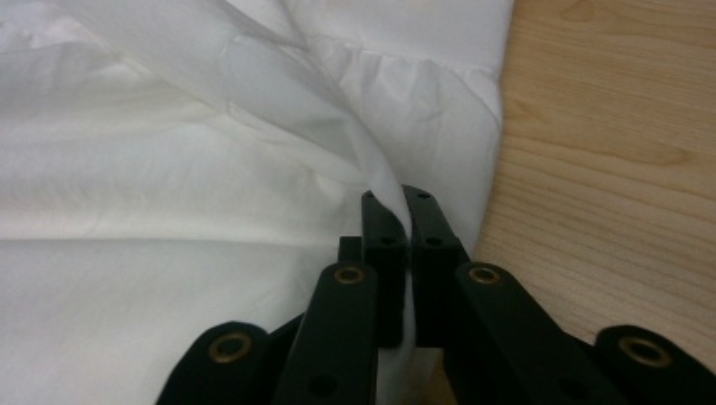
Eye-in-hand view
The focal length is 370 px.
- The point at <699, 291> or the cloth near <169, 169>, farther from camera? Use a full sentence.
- Between the point at <699, 291> and the cloth near <169, 169>, the one lying at greater depth is the cloth near <169, 169>.
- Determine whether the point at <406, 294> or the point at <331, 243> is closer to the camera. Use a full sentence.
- Comparing how far the point at <406, 294> and the point at <331, 243> are from the camera, the nearer is the point at <406, 294>.
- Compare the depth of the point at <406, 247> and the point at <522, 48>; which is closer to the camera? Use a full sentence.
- From the camera's viewpoint, the closer of the point at <406, 247> and the point at <522, 48> is the point at <406, 247>.
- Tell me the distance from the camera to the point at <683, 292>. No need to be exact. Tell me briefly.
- The point at <683, 292> is at a depth of 96 mm.
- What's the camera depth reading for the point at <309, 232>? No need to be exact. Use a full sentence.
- The point at <309, 232> has a depth from the camera of 107 mm.
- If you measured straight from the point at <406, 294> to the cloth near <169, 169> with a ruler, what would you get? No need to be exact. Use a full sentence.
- The actual distance between the point at <406, 294> and the cloth near <169, 169> is close to 92 mm.
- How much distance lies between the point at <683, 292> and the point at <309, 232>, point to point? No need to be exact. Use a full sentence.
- The point at <683, 292> and the point at <309, 232> are 102 mm apart.
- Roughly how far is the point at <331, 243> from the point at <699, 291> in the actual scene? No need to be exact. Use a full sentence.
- The point at <331, 243> and the point at <699, 291> sit about 98 mm from each other.
